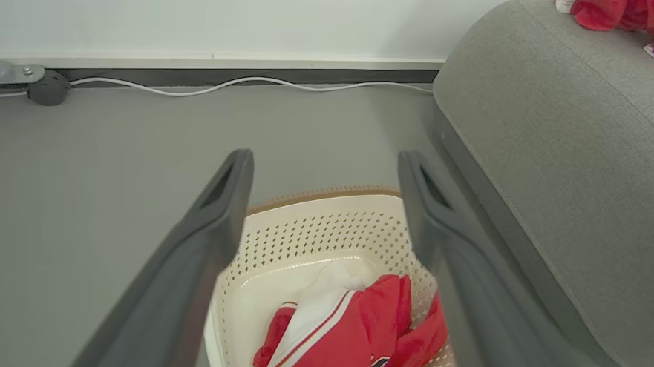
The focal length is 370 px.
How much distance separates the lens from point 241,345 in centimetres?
42.4

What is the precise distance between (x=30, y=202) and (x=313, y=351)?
14.56 inches

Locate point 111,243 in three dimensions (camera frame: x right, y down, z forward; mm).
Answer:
(-252, 71, 430)

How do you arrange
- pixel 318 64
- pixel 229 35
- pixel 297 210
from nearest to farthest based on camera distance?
pixel 297 210 → pixel 229 35 → pixel 318 64

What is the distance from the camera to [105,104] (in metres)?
0.530

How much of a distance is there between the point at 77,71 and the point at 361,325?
20.59 inches

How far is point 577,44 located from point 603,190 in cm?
17.9

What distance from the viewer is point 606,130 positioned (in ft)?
1.317

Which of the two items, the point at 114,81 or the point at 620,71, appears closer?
the point at 620,71

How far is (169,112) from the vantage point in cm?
55.8

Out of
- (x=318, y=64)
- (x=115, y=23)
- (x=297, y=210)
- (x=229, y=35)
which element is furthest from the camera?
(x=318, y=64)

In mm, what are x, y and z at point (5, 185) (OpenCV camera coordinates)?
(-389, 4, 425)

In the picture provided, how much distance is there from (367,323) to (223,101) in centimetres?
41.1

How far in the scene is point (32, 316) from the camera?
14.55 inches

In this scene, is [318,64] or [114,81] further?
[318,64]

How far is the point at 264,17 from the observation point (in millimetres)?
551

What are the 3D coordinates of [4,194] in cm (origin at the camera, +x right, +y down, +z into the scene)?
(-38.4, 1.5, 41.9)

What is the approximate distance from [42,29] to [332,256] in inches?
19.45

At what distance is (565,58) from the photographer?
1.438ft

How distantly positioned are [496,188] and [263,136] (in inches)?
13.87

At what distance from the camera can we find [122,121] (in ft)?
1.714

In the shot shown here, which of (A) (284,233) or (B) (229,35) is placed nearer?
(A) (284,233)

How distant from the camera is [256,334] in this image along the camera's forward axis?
1.424 ft
